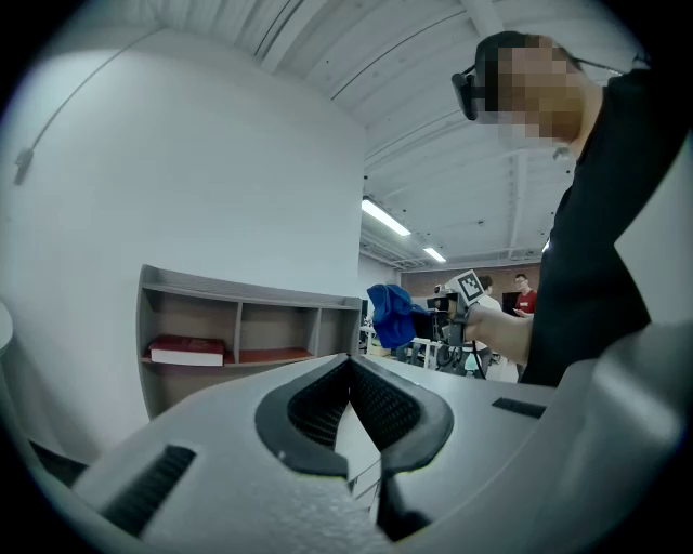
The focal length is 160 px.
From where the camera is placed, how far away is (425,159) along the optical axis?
154.0 cm

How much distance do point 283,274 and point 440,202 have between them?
102.64 inches

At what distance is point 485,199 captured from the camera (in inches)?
75.47

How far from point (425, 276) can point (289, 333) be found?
4.907 metres

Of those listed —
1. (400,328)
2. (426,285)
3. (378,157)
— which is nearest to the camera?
(400,328)

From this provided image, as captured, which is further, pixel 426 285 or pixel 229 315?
pixel 426 285

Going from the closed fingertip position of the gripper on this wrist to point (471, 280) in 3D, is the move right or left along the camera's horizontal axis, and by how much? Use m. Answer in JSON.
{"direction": "right", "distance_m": 0.254}

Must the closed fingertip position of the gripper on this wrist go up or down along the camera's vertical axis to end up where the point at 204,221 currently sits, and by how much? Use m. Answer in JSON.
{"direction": "up", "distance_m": 0.253}

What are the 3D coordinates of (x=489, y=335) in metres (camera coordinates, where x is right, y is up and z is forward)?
(0.289, -0.126, 0.260)

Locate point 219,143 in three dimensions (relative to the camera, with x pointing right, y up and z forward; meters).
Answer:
(-0.565, 0.578, 0.486)

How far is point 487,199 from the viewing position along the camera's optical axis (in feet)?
6.242

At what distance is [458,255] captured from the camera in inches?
160.33

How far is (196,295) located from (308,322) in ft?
1.464

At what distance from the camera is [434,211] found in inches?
98.68

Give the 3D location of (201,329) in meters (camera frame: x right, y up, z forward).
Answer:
(-0.517, -0.195, 0.449)

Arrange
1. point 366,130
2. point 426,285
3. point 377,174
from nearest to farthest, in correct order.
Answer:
point 366,130
point 377,174
point 426,285

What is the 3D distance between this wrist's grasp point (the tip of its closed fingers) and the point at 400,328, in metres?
0.235

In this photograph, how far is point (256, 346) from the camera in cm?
57.7

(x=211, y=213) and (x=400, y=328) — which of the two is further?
(x=211, y=213)

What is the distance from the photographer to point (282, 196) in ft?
2.317

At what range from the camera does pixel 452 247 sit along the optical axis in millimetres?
3786

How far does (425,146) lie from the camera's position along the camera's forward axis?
4.503 ft

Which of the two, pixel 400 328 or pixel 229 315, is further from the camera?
pixel 229 315

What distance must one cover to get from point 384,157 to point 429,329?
1.968m

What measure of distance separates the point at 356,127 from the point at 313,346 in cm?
170.9

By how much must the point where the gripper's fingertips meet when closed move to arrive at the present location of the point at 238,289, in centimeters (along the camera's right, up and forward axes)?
(-42.5, -0.4, 44.6)

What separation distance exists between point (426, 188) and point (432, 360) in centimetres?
279.9
